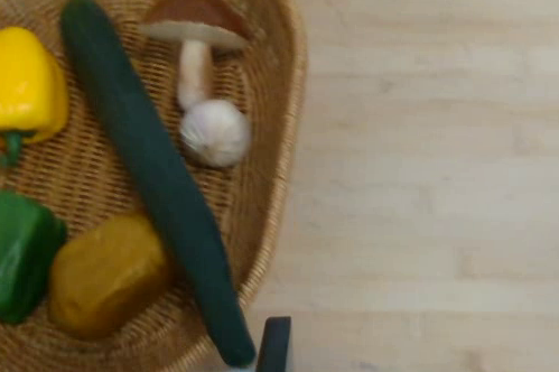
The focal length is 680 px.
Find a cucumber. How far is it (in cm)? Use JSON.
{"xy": [156, 174], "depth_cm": 44.1}
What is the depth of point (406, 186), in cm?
51.1
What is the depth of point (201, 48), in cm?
50.3
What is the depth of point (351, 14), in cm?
56.5
